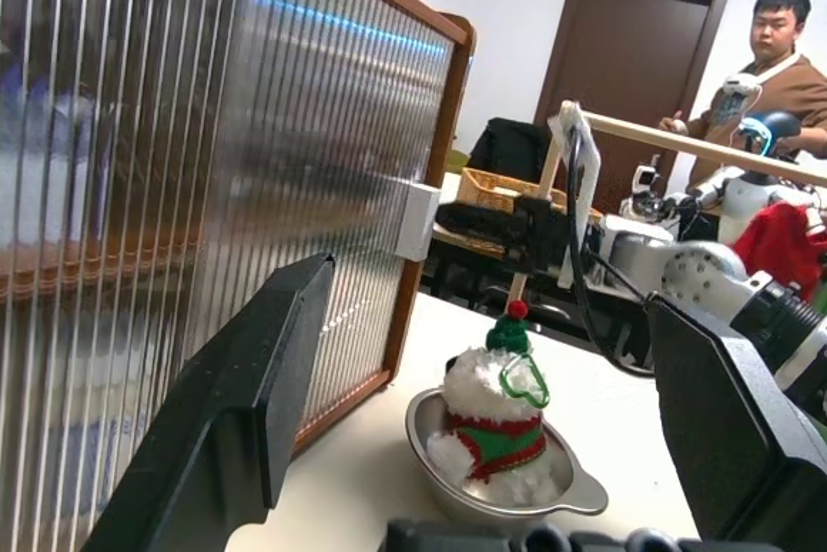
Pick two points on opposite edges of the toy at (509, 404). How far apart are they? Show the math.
True span ≈ 6.9 cm
Edges: (447, 411), (548, 401)
Span in pixels = √((548 − 447)² + (411 − 401)²) = 101 px
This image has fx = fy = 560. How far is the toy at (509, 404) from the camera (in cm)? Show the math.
Distance = focal length × true span / span in pixels = 560 × 6.9 / 101 = 38.3 cm
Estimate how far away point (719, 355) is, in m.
0.084
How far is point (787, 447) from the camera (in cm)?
6.9
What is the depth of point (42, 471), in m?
0.203
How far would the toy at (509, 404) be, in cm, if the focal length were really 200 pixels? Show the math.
Distance = focal length × true span / span in pixels = 200 × 6.9 / 101 = 13.7 cm
